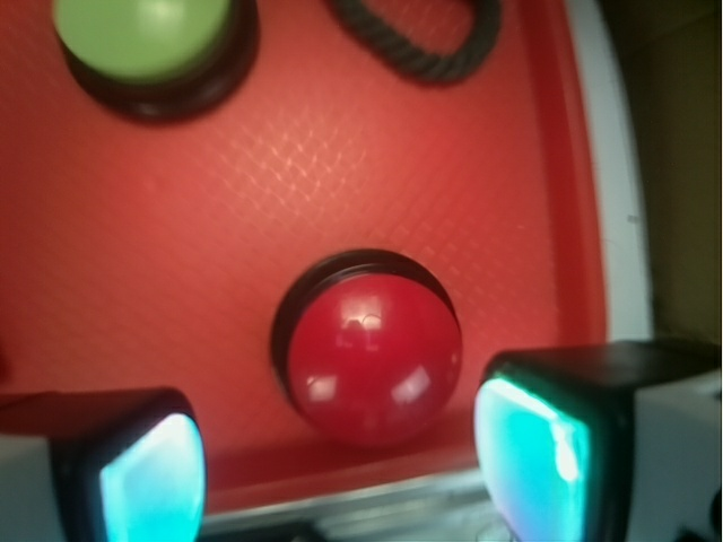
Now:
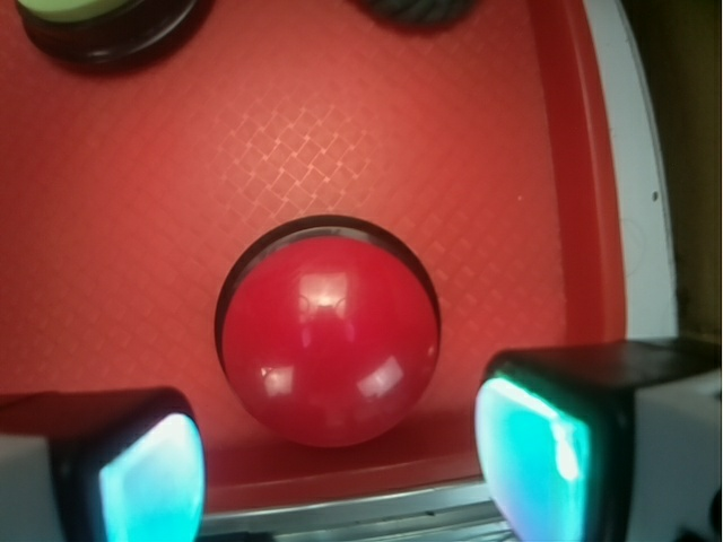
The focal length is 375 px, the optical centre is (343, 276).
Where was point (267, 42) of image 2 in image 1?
[305, 96]
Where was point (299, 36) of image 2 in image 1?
[334, 90]
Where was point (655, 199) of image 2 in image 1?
[632, 222]
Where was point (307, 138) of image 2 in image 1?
[344, 180]
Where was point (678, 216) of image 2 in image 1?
[652, 236]
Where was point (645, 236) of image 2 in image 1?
[624, 254]
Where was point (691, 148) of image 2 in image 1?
[665, 179]
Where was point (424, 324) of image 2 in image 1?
[450, 340]
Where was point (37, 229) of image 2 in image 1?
[103, 265]
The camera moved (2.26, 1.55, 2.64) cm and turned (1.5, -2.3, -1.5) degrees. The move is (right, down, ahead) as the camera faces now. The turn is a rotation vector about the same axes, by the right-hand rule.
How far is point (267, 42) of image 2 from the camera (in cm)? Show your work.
Same point in image 1: (305, 96)
Lens distortion: too large to triangulate
Estimated depth: about 14.6 cm
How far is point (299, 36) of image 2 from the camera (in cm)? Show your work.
Same point in image 1: (334, 90)
Lens distortion: too large to triangulate
Estimated depth: about 14.7 cm
